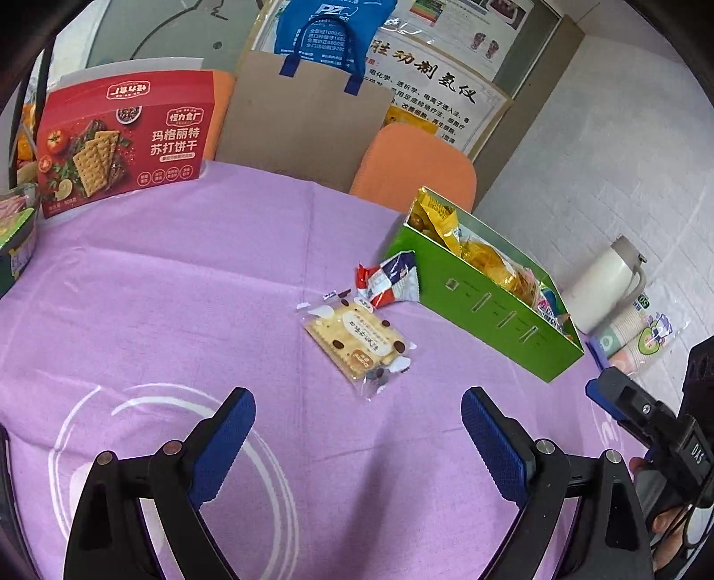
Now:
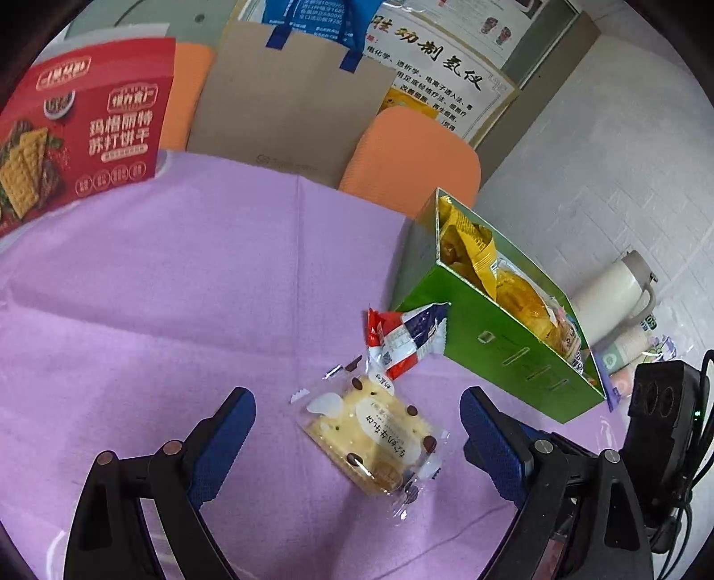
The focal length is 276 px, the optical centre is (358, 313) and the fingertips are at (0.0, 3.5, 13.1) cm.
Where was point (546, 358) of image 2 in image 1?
[510, 305]
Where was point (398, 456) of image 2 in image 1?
[372, 349]
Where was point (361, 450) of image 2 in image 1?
[343, 340]
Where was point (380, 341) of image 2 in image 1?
[366, 284]
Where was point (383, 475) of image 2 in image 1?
[359, 358]
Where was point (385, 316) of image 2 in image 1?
[370, 268]
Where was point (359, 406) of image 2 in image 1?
[345, 315]
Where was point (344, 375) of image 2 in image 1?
[337, 299]
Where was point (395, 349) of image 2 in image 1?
[375, 286]
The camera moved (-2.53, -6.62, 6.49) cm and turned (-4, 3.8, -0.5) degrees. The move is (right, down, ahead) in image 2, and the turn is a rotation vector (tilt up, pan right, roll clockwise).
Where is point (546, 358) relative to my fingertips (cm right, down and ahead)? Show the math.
Match in image 1: (510, 305)
Lens distortion: too large to triangulate
Estimated depth: about 19.8 cm
Right of the camera: about 16.4 cm
Down from the camera: about 3.9 cm
From the fingertips = (right, down, depth) - fingertips = (16.4, 3.9, 19.8) - (0.0, 3.5, 13.1) = (16.4, 0.4, 6.7) cm
Would the fingertips close on that exact spot? no
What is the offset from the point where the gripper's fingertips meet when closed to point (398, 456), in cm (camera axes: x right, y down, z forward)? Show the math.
Match in image 1: (372, 349)
Lens distortion: too large to triangulate
Estimated depth: about 13.6 cm
Right of the camera: about 2.2 cm
Down from the camera: about 7.8 cm
From the fingertips = (right, down, depth) - fingertips = (2.2, 7.8, 13.6) - (0.0, 3.5, 13.1) = (2.2, 4.3, 0.5) cm
Would the fingertips close on that exact spot? no
